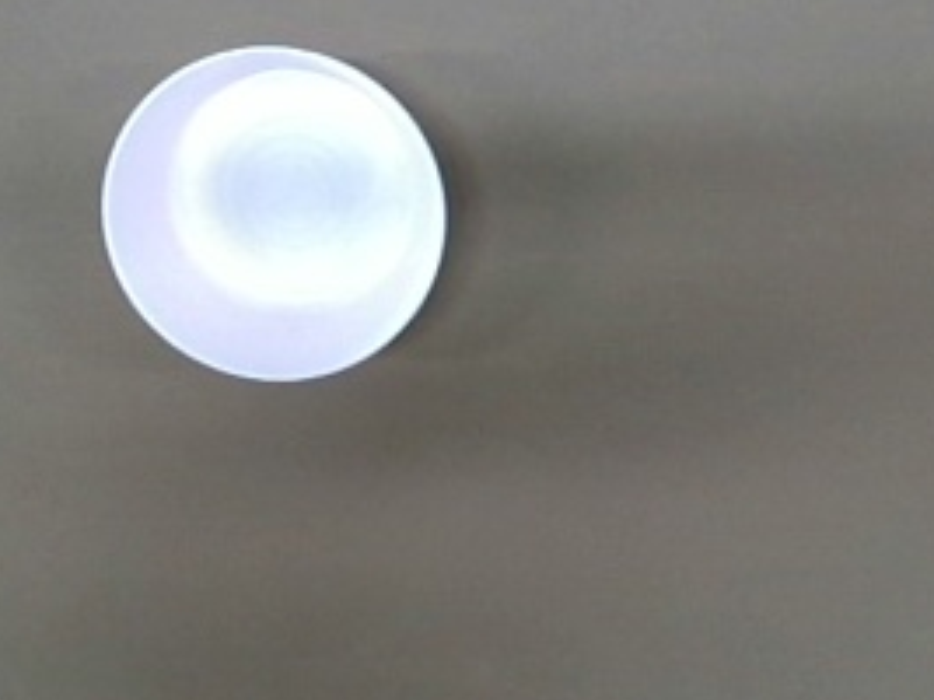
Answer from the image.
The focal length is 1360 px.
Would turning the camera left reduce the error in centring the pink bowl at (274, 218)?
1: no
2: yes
2: yes
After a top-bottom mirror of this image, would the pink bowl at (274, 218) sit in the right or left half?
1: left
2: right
1: left
